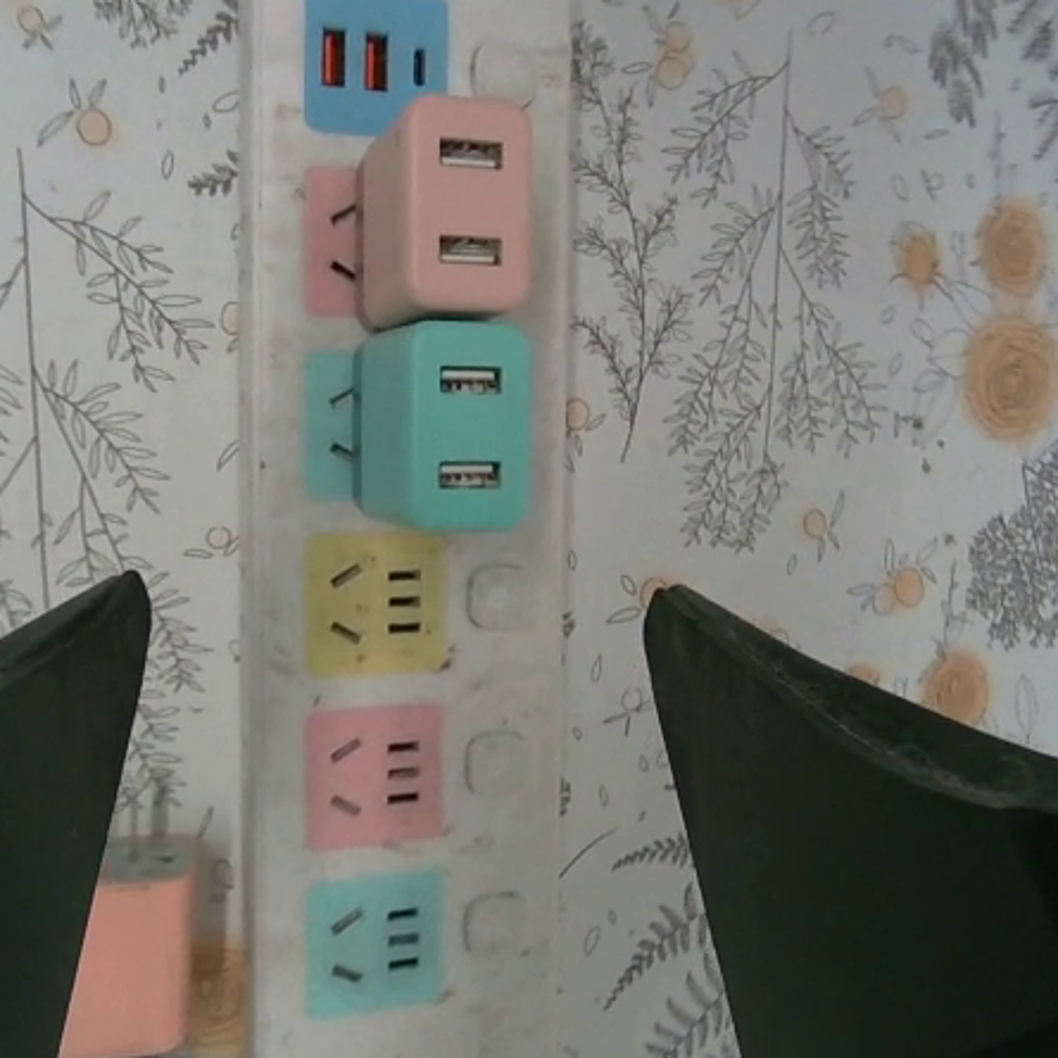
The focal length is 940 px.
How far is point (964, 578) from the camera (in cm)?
30.5
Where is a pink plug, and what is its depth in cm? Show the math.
Location: (445, 179)
Edge pixels: (445, 96), (445, 317)
Apparent size = 317 - 96 = 221 px
Actual size ≈ 4.1 cm
Distance = focal length · actual size / apparent size = 940 · 4.1 / 221 = 17.4 cm
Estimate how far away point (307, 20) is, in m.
0.210
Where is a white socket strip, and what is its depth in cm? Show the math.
Location: (500, 688)
Edge pixels: (246, 489), (564, 492)
Apparent size = √((564 - 246)² + (492 - 489)²) = 318 px
Actual size ≈ 7.8 cm
Distance = focal length · actual size / apparent size = 940 · 7.8 / 318 = 23.1 cm
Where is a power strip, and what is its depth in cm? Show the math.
Location: (405, 695)
Edge pixels: (246, 489), (564, 492)
Apparent size = √((564 - 246)² + (492 - 489)²) = 318 px
Actual size ≈ 7.8 cm
Distance = focal length · actual size / apparent size = 940 · 7.8 / 318 = 23.1 cm
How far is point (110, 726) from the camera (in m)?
0.132
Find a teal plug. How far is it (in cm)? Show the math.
Location: (445, 398)
Edge pixels: (444, 322), (444, 531)
Apparent size = 531 - 322 = 209 px
Actual size ≈ 3.9 cm
Distance = focal length · actual size / apparent size = 940 · 3.9 / 209 = 17.5 cm
